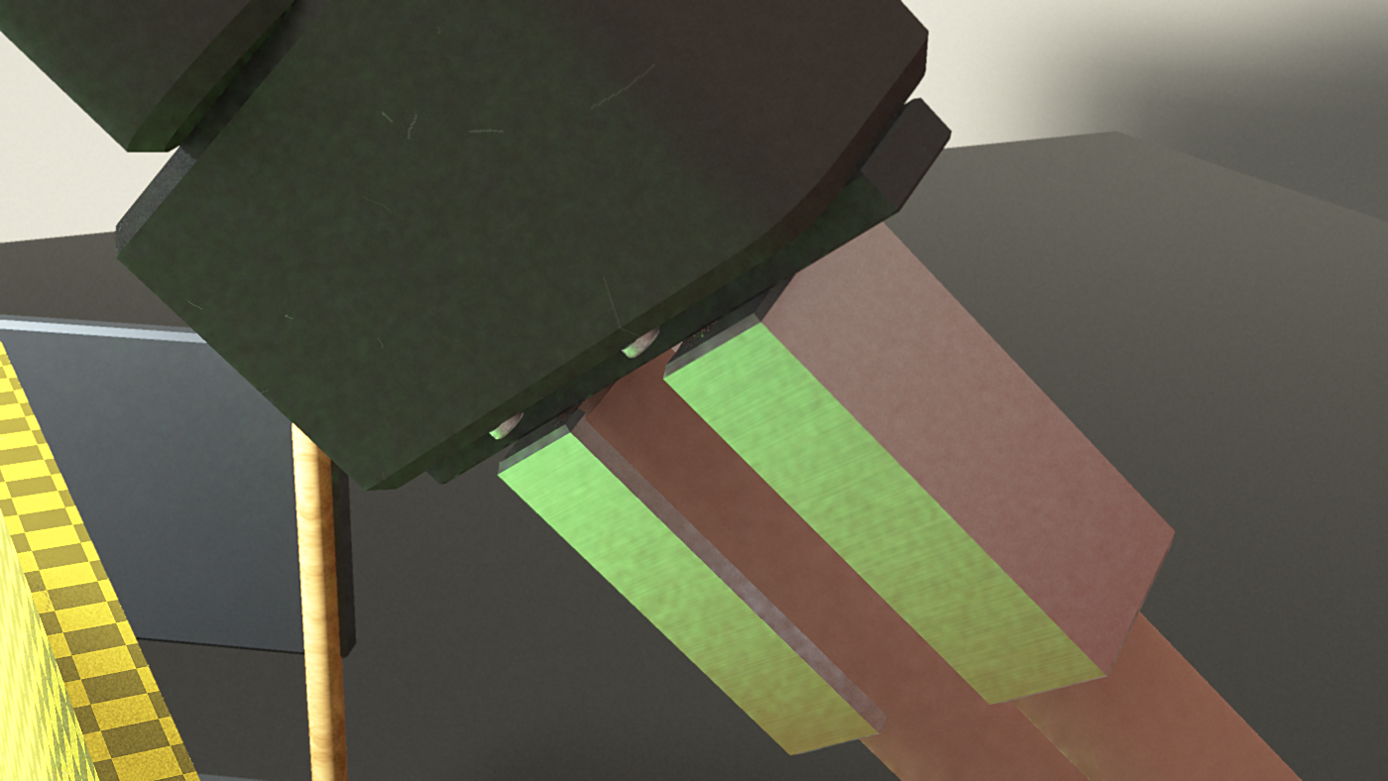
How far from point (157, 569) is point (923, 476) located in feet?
4.443

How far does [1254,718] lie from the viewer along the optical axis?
102.27 inches

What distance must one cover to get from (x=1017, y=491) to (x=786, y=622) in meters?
0.044

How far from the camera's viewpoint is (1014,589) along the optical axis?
220 mm

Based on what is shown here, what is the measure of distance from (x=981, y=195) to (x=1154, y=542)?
506.2 centimetres

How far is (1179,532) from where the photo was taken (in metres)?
3.162

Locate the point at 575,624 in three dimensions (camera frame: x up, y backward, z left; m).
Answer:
(-0.347, -2.809, 0.175)

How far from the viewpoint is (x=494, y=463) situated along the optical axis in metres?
3.376

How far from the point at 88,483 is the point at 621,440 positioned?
130.7 centimetres

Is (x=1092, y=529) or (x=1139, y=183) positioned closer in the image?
(x=1092, y=529)

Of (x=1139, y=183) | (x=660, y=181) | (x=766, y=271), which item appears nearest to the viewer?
(x=660, y=181)

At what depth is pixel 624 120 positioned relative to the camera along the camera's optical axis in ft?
0.618

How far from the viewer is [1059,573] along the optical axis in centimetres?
22.3

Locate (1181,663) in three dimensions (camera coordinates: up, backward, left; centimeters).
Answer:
(-3.5, -24.6, -6.3)

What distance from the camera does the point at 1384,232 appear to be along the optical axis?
16.234 ft

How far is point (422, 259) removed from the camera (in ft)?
0.728

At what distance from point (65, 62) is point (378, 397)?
0.196 ft

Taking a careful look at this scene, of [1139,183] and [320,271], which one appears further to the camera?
[1139,183]

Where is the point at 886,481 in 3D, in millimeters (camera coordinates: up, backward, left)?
(-10, -218, -22)

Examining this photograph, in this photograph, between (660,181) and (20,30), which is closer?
(660,181)

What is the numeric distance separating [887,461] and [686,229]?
0.039m

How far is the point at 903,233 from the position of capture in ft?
15.878

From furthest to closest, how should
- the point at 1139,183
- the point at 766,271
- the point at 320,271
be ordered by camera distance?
the point at 1139,183 > the point at 320,271 > the point at 766,271
